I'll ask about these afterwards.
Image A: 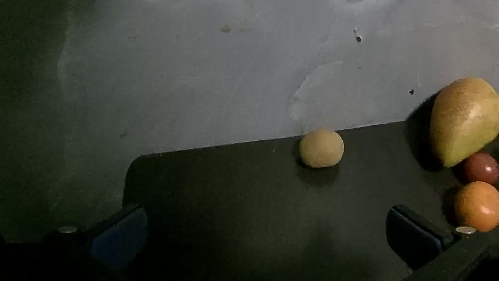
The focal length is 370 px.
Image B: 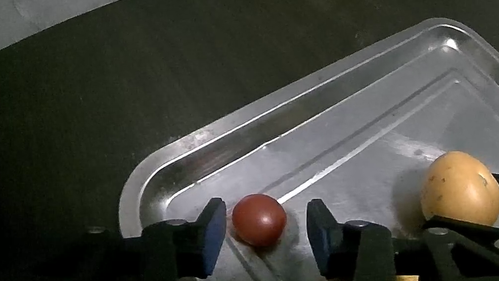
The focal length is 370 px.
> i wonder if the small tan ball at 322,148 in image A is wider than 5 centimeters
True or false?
False
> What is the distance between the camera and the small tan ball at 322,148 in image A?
The camera is 20.4 centimeters from the small tan ball at 322,148 in image A.
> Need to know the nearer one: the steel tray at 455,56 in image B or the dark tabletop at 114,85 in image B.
The dark tabletop.
